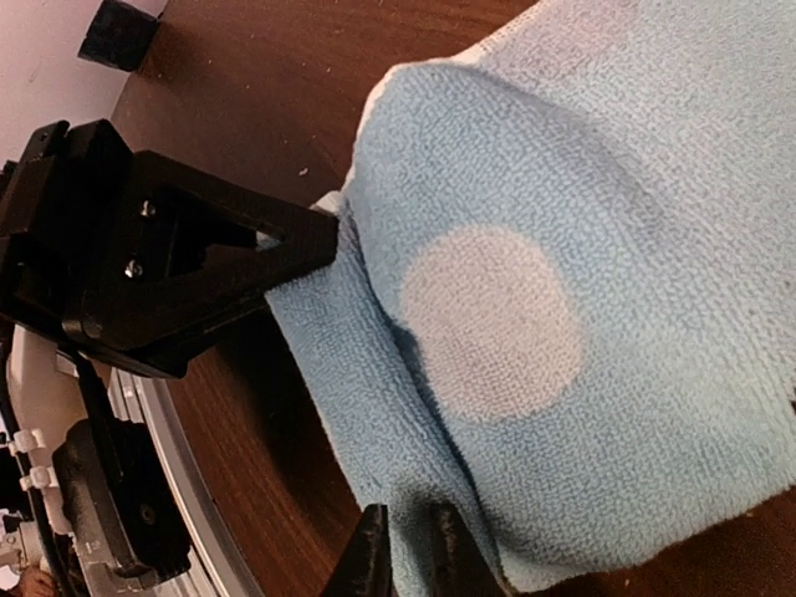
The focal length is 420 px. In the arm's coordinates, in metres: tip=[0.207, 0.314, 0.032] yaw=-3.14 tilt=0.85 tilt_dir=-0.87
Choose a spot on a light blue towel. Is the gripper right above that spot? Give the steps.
Light blue towel: at (542, 341)
Spot straight below the gripper: (421, 516)
Gap right in the picture ≈ 0.030 m
Gap up in the picture ≈ 0.043 m
Picture right, in the arm's axes = (cos(yaw), sin(yaw)) = (cos(-3.14), sin(-3.14)) = (-1.000, -0.002)
Picture up, in the arm's axes = (-sin(yaw), cos(yaw)) = (0.002, -1.000)
Move = gap right × picture right + gap up × picture up = 0.030 × (-1.000, -0.002) + 0.043 × (0.002, -1.000) = (-0.030, -0.043) m
Goal = tip + move = (0.207, 0.314) + (-0.030, -0.043) = (0.177, 0.271) m
Length of the move = √((-0.030)² + (-0.043)²) = 0.052 m
Lined up (within 0.02 m)? 0.052 ≥ 0.02, so no
